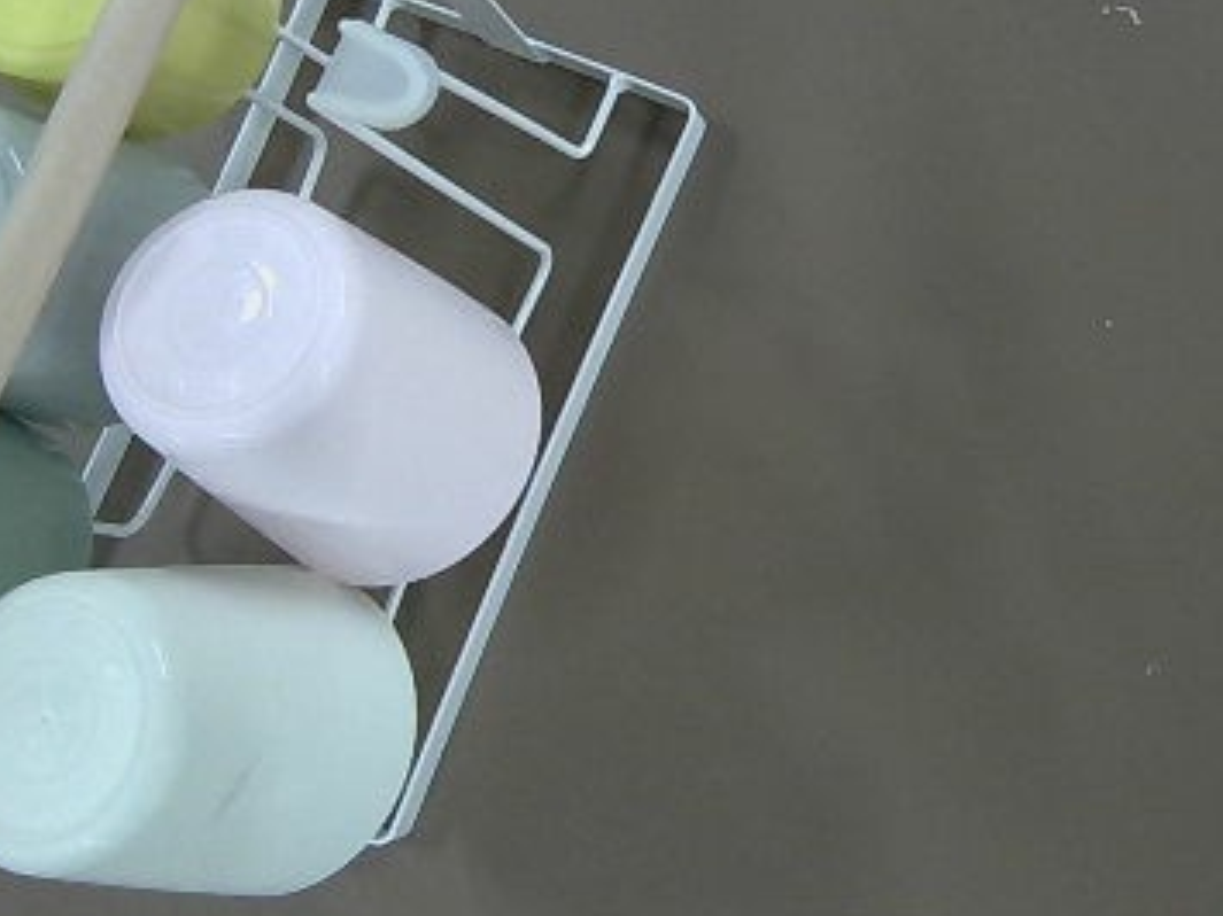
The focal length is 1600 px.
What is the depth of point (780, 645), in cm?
45.0
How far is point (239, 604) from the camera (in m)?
0.335
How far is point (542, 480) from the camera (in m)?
0.465
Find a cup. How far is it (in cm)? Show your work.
Pixel: (184, 728)
Edge pixels: (172, 569), (172, 890)
Apparent size = 890 - 569 = 321 px
Actual size ~ 6.4 cm
Depth = focal length * actual size / apparent size = 1600 * 6.4 / 321 = 31.9 cm
